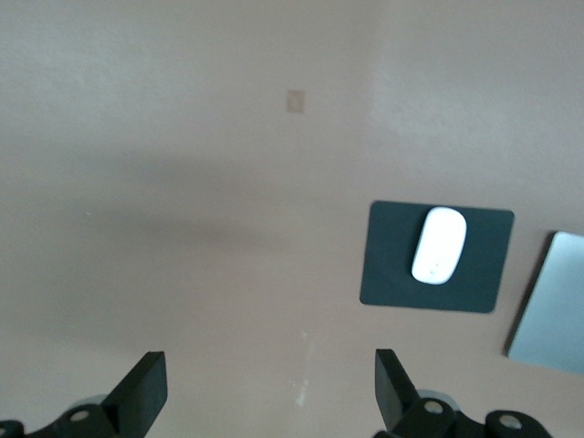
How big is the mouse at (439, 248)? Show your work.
Actual size ≈ 11.4 cm
Opposite edges: (429, 283), (451, 209)
Size in pixels = √((451 − 429)² + (283 − 209)²) = 77 px
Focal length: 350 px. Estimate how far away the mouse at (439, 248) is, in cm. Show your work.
Depth = focal length × actual size / size in pixels = 350 × 11.4 / 77 = 51.8 cm
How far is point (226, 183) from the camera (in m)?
0.507
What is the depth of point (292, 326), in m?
0.557
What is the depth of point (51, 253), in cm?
54.1
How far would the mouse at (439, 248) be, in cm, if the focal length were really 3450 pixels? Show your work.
Depth = focal length × actual size / size in pixels = 3450 × 11.4 / 77 = 510.8 cm
